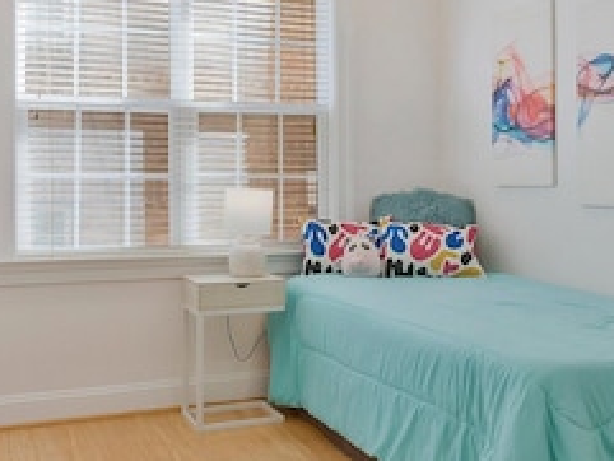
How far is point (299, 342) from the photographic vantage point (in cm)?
345

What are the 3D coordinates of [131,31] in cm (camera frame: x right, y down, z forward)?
(-86, -96, 353)

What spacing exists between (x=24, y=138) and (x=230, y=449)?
167 centimetres

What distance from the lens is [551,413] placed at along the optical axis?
6.45 ft

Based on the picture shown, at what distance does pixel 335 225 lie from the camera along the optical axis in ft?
12.4

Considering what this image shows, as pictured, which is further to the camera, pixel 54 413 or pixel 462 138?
pixel 462 138

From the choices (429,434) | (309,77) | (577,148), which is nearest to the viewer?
(429,434)

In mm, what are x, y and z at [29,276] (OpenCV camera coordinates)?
(-1271, 204, 3353)

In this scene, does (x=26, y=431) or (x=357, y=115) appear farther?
(x=357, y=115)

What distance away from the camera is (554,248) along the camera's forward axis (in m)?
3.48

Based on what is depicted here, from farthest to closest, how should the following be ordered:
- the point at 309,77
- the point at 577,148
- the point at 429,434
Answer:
the point at 309,77, the point at 577,148, the point at 429,434

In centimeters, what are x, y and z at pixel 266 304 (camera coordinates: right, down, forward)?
(-20, 33, 345)

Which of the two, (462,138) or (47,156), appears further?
(462,138)

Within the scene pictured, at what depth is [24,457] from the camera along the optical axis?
302 cm

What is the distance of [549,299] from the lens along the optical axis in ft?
9.90

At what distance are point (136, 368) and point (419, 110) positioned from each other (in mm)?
2045

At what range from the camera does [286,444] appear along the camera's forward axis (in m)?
3.27

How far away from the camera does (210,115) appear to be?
3.73m

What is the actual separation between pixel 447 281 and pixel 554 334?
1116 mm

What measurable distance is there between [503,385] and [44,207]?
2.26 metres

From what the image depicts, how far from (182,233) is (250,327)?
0.59m

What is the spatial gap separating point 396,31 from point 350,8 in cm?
31

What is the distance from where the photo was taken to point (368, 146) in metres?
4.05
